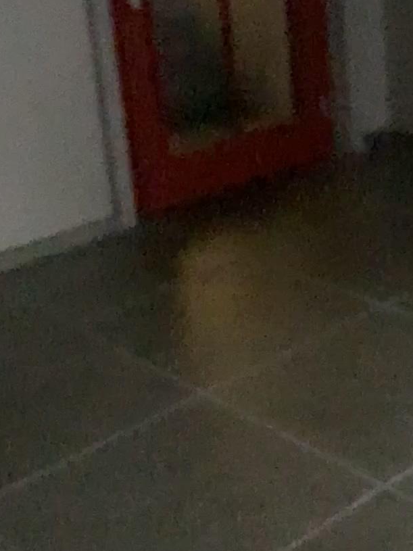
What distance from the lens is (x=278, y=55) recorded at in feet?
16.1

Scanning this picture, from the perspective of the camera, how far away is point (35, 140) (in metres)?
4.06

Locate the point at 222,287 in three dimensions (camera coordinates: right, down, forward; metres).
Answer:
(0.06, 0.04, 3.67)

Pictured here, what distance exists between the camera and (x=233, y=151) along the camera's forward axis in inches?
185

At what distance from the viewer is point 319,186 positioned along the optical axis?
455 cm

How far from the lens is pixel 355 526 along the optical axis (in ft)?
7.81

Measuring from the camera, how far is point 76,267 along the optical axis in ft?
13.0

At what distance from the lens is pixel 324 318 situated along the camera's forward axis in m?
3.37

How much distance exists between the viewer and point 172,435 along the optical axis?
2.82 meters

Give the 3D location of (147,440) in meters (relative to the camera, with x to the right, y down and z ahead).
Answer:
(-0.15, 0.41, 2.81)

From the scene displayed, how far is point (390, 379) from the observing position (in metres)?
2.97
